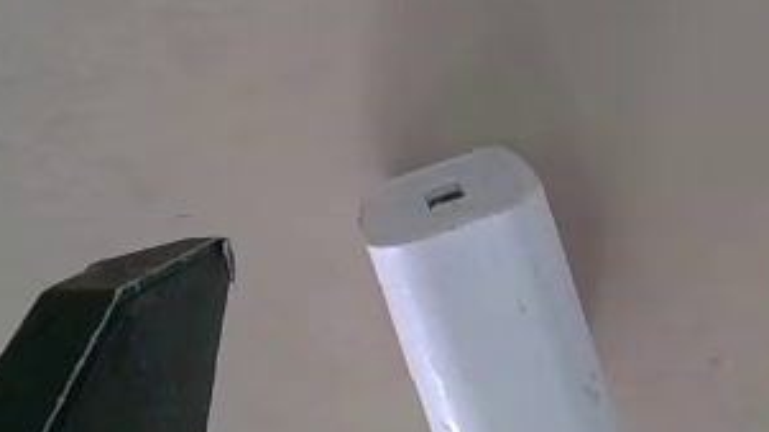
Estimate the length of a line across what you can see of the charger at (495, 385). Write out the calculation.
Physical size ≈ 2.4 cm
Edges: (424, 410), (593, 351)
Apparent size = √((593 − 424)² + (410 − 351)²) = 179 px
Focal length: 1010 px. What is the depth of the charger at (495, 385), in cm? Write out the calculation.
Distance = focal length × physical size ÷ apparent size = 1010 × 2.4 ÷ 179 = 13.5 cm
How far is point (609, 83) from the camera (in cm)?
15.4
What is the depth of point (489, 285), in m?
0.13
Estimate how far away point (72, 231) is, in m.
0.15
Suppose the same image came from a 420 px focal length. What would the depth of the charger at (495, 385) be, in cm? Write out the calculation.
Distance = focal length × physical size ÷ apparent size = 420 × 2.4 ÷ 179 = 5.6 cm
